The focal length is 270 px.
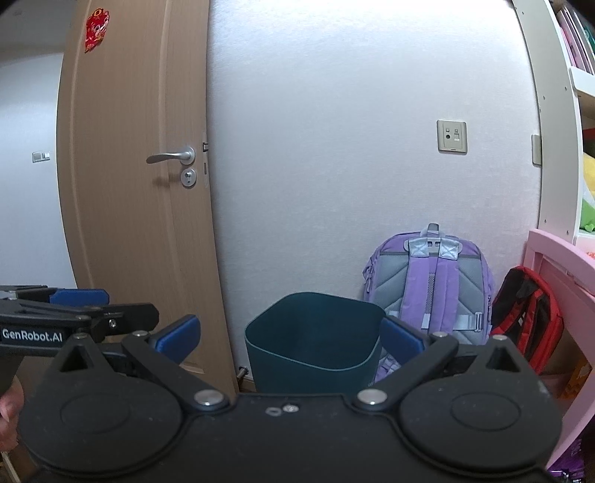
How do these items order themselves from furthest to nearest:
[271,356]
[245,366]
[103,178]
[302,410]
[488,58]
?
1. [245,366]
2. [103,178]
3. [488,58]
4. [271,356]
5. [302,410]

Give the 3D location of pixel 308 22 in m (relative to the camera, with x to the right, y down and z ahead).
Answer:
(0.048, -0.694, 0.625)

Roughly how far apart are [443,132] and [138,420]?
789mm

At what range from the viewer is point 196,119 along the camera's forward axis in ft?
2.29

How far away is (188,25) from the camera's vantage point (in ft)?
2.00

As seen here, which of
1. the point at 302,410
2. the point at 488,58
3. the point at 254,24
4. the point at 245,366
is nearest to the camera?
the point at 302,410

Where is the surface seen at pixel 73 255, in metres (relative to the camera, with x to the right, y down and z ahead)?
(-0.970, 0.013, 0.941)

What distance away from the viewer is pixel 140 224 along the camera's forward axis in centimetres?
82.4

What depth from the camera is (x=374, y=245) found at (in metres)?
0.77

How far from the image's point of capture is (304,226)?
831 millimetres

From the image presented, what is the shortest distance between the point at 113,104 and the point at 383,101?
881 mm

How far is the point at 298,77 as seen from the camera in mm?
698

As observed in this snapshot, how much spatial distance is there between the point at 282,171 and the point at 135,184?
48.7 centimetres

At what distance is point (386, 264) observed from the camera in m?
0.66

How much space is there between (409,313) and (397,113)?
0.51 metres

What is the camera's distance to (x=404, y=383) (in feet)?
0.20

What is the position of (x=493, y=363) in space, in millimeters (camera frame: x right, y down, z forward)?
(69, 38, 71)

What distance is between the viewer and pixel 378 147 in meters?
0.69

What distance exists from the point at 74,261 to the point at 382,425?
1337 millimetres

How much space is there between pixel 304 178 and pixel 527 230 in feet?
2.24

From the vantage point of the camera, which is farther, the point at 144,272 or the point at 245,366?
the point at 245,366

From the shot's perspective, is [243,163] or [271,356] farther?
[243,163]

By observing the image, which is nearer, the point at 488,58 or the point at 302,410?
the point at 302,410
